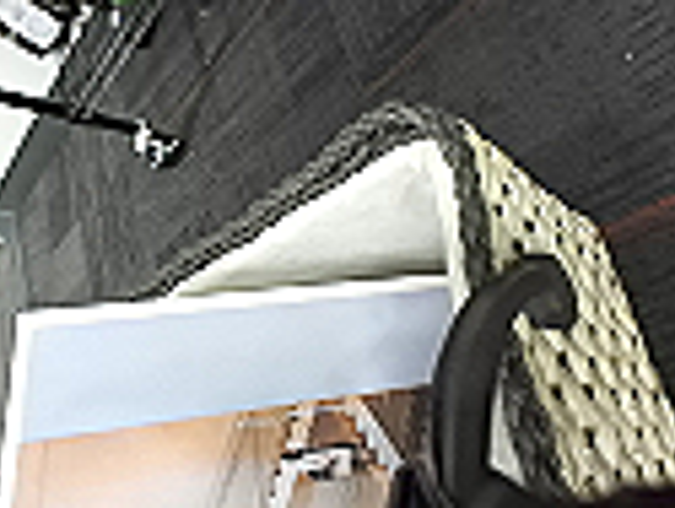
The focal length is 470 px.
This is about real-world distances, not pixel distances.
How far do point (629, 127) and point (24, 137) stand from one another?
1565mm

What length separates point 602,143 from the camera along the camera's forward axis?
1.520 ft

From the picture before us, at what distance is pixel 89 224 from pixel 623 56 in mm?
1298

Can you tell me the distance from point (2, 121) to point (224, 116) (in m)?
0.84

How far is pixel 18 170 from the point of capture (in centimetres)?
153.9

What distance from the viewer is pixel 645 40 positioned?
0.44 metres

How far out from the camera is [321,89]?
73.8 cm

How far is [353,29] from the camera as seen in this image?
0.70m

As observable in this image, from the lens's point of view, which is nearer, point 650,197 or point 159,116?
point 650,197

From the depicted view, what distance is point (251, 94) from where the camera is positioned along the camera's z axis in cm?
85.7

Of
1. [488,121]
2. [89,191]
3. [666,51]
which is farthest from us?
[89,191]

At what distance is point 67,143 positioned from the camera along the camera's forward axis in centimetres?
144.1

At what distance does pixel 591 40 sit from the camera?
47.2 cm

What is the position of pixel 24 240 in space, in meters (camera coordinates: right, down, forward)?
(-1.083, -0.047, 1.680)

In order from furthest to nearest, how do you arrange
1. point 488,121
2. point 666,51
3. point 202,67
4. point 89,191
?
point 89,191
point 202,67
point 488,121
point 666,51

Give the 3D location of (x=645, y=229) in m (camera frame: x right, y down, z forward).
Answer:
(0.294, -0.023, 0.435)

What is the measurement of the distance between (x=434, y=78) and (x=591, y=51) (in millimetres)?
187

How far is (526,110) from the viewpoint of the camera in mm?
516

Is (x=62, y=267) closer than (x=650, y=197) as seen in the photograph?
No

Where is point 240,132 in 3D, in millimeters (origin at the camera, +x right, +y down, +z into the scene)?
(-177, -223, 876)

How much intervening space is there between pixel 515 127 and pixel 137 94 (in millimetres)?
960

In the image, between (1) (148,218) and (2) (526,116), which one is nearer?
(2) (526,116)

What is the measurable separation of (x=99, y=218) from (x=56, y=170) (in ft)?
1.18
